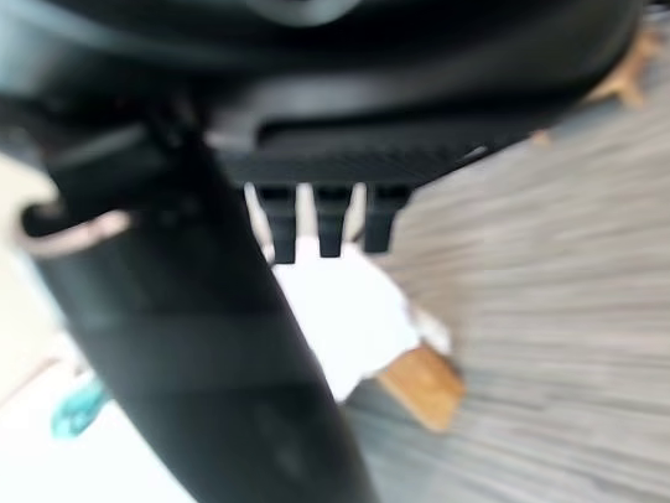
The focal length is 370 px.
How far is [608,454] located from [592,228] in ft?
2.213

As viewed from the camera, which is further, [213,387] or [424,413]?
[424,413]

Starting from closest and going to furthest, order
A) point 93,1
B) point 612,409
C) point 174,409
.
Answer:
point 93,1
point 174,409
point 612,409

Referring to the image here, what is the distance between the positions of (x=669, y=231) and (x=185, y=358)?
1.233m

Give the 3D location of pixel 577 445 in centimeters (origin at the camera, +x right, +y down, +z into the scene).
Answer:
(48.8, 39.1, 75.4)

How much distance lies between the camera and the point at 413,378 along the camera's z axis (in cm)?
84.1

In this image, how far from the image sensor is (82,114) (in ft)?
0.178

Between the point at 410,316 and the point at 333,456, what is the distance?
769mm

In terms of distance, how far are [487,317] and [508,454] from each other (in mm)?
437

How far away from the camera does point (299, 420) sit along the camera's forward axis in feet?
0.243

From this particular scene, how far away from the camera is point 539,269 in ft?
3.867

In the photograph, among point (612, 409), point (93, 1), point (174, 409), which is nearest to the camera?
point (93, 1)

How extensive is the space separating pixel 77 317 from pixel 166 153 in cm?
3.0

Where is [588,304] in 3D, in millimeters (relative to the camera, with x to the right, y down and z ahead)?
(647, 135, 969)

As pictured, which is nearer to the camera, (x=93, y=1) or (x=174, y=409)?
(x=93, y=1)

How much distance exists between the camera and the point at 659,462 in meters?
0.639

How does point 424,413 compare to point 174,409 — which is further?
point 424,413

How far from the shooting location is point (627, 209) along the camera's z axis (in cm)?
109.6

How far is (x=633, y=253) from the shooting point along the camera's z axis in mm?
978

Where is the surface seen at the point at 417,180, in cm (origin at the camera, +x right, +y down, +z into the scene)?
(1.8, -1.6, 8.4)

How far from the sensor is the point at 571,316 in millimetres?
977

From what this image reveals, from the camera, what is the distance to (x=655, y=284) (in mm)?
876
